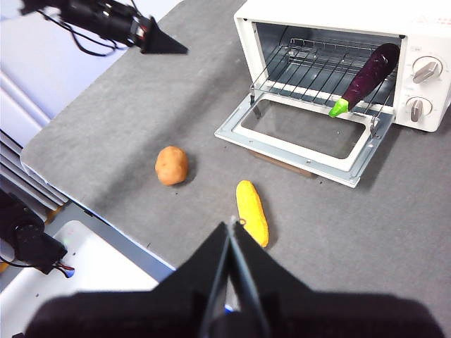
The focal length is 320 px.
[request] Estimate the eggplant's real width, not how big it looks in the image. Round it.
[reply] Best guess: 4 centimeters.
[request] How long is the eggplant physically? Round it.
[reply] It measures roughly 14 centimeters.
[request] Which is nearer to us in this shot, the bright green stem cap or the open door?
[reply] The bright green stem cap is closest.
